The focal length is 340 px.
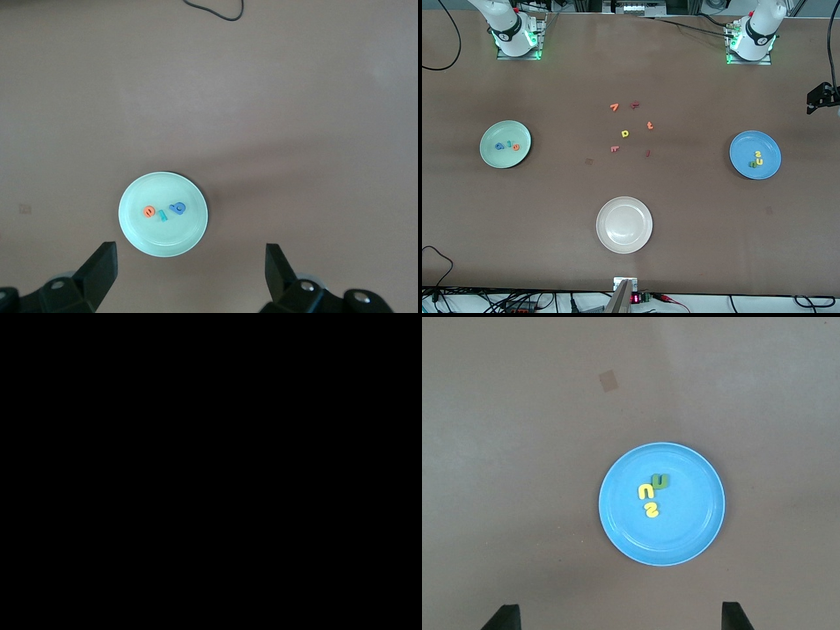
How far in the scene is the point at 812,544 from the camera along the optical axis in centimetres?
55.0

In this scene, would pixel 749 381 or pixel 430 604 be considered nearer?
pixel 749 381

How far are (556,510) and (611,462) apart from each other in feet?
0.40

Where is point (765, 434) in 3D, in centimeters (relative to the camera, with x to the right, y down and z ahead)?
(21.5, -6.2, 53.7)

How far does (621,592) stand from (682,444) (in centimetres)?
27.2

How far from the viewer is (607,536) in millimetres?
570

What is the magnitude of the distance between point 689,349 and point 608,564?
1.221 ft

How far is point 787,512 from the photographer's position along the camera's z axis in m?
0.55

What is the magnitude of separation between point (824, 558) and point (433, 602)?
2.224ft

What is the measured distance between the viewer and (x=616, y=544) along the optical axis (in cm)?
54.5

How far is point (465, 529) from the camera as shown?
1.913ft

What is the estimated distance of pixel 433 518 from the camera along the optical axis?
1.917ft

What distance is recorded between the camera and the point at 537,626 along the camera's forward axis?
59.5 cm

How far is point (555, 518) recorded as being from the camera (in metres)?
0.57

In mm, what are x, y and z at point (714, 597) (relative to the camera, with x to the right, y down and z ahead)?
(143, 211, 570)

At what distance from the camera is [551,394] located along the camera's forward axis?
0.55 m

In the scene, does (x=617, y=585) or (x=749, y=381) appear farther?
(x=617, y=585)

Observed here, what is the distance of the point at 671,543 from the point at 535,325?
16.01 inches

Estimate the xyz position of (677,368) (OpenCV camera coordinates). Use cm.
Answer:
(7.3, -16.4, 53.5)

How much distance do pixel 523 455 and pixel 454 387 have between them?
0.15 meters

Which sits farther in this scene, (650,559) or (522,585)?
(522,585)
